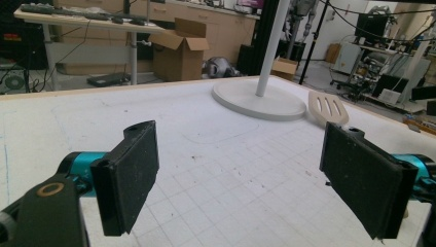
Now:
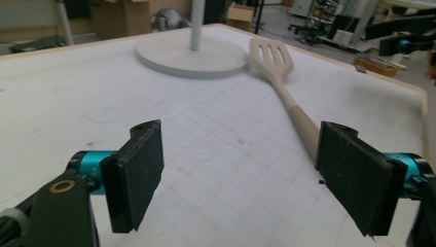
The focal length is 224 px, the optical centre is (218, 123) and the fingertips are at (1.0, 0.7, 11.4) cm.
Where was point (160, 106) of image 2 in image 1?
[239, 137]
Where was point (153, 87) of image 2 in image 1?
[231, 122]
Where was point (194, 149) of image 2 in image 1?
[271, 173]
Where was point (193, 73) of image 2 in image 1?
[262, 115]
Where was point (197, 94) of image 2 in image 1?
[266, 131]
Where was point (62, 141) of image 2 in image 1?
[173, 152]
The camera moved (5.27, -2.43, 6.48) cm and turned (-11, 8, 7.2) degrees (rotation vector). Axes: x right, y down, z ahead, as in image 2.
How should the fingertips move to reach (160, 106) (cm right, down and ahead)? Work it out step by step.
Same point in image 1: (239, 137)
Lens distortion: small
Corrected for the turn = (239, 137) rotated by (11, -8, -7.2) degrees = (207, 93)
Parallax in x = 207 - 160 = 47 px
Pixels from centre = 207 - 218 = -11 px
Depth = (focal length * move right - pixels from centre * move ahead) / parallax = (224 * 5.27 - (-11) * 6.48) / 47 = (1180.48 - (-71.28)) / 47 = 1251.76 / 47 = 26.6 cm
Right of the camera = (x - centre x) * depth / focal length = (160 - 218) * 26.6 / 224 = -6.9 cm
Down from the camera = (y - centre y) * depth / focal length = (106 - 123) * 26.6 / 224 = -2.0 cm
From the fingertips = (right, down, depth) - fingertips = (-6.9, -2.0, 26.6) - (1.0, 0.7, 11.4) = (-7.9, -2.7, 15.2) cm
Between the fingers? no
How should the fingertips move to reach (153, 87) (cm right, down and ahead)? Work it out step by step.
Same point in image 1: (231, 122)
Lens distortion: small
Corrected for the turn = (231, 122) rotated by (11, -8, -7.2) degrees = (197, 79)
Parallax in x = 197 - 153 = 44 px
Pixels from centre = 197 - 218 = -21 px
Depth = (focal length * move right - pixels from centre * move ahead) / parallax = (224 * 5.27 - (-21) * 6.48) / 44 = (1180.48 - (-136.08)) / 44 = 1316.56 / 44 = 29.9 cm
Right of the camera = (x - centre x) * depth / focal length = (153 - 218) * 29.9 / 224 = -8.7 cm
Down from the camera = (y - centre y) * depth / focal length = (87 - 123) * 29.9 / 224 = -4.8 cm
From the fingertips = (right, down, depth) - fingertips = (-8.7, -4.8, 29.9) - (1.0, 0.7, 11.4) = (-9.7, -5.5, 18.5) cm
Between the fingers? no
